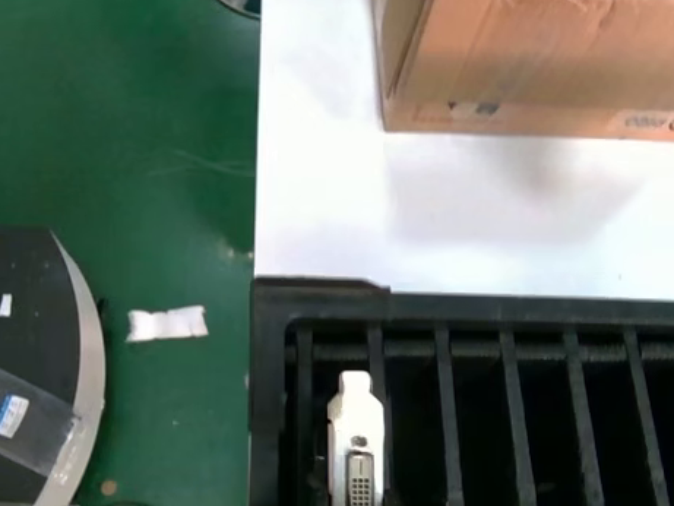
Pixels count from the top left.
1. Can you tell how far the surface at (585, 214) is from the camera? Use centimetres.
53.0
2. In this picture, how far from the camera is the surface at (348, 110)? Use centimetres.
54.8
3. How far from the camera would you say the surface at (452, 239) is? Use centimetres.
50.4
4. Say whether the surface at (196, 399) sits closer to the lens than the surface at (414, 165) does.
no
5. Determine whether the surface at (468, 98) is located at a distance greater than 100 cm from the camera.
no
